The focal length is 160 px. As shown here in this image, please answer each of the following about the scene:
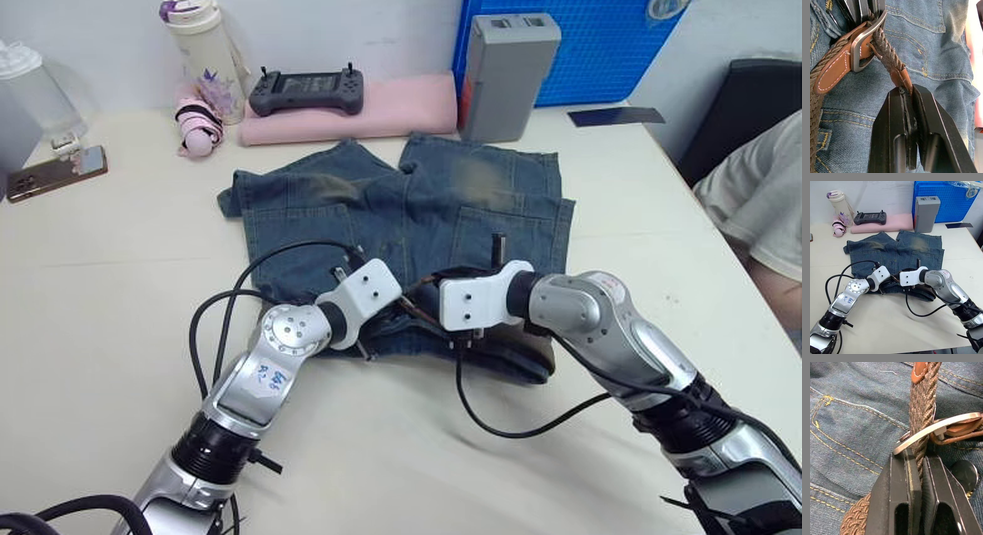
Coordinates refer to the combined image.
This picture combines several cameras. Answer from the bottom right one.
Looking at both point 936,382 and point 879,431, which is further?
point 879,431

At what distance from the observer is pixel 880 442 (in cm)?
11.2

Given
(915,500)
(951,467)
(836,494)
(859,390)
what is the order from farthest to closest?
(859,390) → (836,494) → (951,467) → (915,500)

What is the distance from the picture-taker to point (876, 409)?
0.129 meters

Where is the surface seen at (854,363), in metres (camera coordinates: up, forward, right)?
(0.092, 0.170, -0.045)

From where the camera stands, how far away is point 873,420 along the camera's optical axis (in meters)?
0.121

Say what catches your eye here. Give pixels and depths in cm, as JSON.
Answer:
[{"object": "braided belt", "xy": [922, 401], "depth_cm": 7.4}, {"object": "silvery buckle", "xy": [936, 429], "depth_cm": 6.7}]

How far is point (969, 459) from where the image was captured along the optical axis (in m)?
0.076

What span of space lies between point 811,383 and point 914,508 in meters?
0.181

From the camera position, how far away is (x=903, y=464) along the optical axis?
0.226ft

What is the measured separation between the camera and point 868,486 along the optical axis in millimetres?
99

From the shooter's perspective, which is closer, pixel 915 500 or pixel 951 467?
pixel 915 500

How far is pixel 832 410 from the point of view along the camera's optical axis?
0.143 metres

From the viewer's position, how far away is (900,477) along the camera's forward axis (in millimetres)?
64

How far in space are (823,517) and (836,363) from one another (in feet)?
0.534

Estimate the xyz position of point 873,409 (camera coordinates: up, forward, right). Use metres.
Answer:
(0.031, 0.126, -0.018)

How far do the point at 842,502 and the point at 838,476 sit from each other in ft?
0.055

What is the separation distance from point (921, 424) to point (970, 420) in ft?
0.073
